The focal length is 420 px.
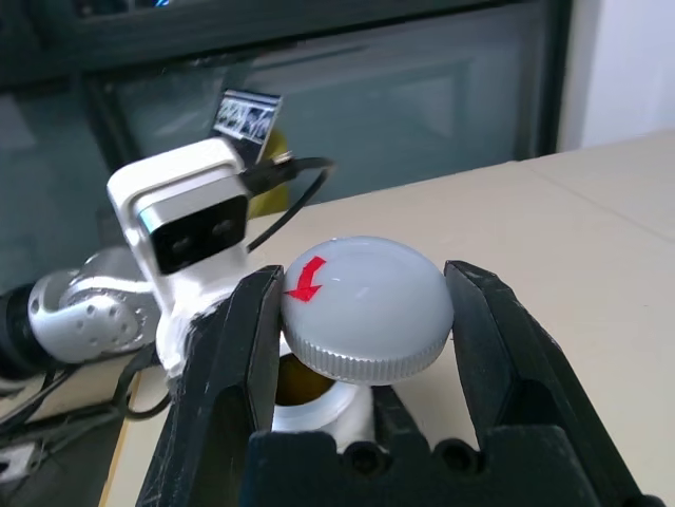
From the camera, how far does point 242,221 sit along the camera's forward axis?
16.5 centimetres

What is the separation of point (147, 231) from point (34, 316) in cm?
14.1

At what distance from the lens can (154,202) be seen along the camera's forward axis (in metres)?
0.14

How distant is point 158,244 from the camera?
0.476ft

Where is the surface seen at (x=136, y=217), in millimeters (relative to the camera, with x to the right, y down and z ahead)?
(-69, -13, 146)

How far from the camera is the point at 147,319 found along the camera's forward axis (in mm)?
233

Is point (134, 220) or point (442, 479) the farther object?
point (134, 220)

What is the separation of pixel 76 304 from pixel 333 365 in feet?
0.61

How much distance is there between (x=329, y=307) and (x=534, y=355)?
5.3 cm

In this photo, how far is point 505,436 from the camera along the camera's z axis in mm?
59

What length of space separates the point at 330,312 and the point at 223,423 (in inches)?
1.82

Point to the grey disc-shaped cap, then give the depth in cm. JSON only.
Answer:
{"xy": [364, 306], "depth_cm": 11.5}

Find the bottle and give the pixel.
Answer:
(317, 406)

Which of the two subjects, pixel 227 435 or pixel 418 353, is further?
pixel 418 353

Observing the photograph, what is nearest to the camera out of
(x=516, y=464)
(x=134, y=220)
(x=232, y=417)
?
(x=516, y=464)

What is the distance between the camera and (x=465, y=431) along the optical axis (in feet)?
0.99

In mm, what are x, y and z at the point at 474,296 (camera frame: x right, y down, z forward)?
(36, 11, 105)

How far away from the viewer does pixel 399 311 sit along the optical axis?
114mm

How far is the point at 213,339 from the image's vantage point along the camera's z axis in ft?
0.29
